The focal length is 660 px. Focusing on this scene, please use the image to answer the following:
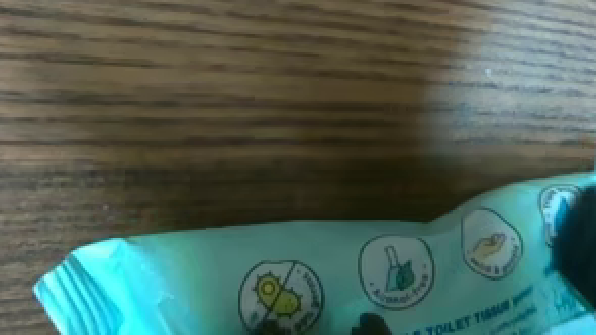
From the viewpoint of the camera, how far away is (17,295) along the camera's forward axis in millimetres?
97

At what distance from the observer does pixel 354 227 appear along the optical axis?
10.7cm

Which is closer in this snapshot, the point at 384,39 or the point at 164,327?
the point at 164,327

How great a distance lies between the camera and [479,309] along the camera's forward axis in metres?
0.109

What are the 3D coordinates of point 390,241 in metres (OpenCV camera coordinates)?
(0.015, 0.012, 0.106)

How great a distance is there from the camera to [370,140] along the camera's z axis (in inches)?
4.78

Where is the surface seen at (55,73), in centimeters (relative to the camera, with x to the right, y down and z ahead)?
(-3.5, -1.4, 9.4)

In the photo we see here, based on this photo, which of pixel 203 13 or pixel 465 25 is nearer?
pixel 203 13

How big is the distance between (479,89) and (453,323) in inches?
1.95

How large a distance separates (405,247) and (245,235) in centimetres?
2.6

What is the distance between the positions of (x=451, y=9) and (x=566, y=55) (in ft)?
0.115

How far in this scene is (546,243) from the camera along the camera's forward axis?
0.117 meters

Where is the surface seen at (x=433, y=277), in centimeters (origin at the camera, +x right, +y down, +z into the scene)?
(2.2, 1.8, 10.7)

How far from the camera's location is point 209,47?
104 millimetres

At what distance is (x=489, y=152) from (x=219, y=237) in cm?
6.5

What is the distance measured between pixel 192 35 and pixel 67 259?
38 millimetres

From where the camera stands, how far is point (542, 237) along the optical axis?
4.59 inches

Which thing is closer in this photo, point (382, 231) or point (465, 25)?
point (382, 231)

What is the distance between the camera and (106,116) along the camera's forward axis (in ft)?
0.323

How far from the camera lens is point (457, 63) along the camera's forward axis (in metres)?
0.129
